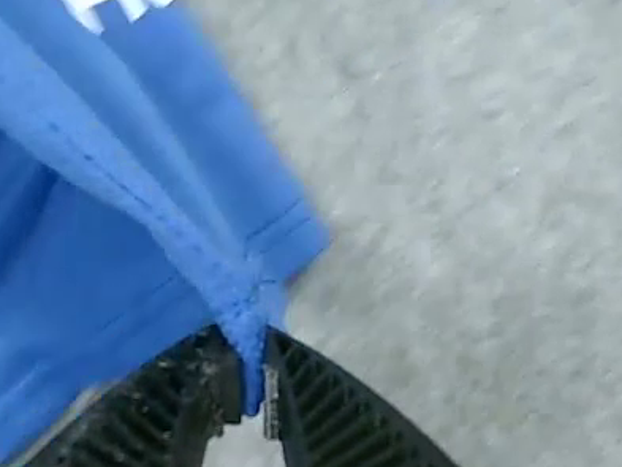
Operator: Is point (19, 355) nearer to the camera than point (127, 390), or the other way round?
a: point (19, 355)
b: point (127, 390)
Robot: b
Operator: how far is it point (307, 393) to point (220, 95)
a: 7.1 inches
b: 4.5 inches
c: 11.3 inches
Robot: b
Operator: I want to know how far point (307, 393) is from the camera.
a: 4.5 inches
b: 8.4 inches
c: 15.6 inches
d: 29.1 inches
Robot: a
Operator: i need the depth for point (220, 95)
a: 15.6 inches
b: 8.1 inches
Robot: b
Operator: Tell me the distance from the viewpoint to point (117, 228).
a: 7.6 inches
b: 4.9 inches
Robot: a
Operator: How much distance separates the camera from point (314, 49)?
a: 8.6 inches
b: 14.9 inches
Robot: a
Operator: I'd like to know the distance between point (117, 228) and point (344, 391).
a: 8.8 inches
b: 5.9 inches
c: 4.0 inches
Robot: c
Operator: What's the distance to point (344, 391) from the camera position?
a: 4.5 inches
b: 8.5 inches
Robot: a
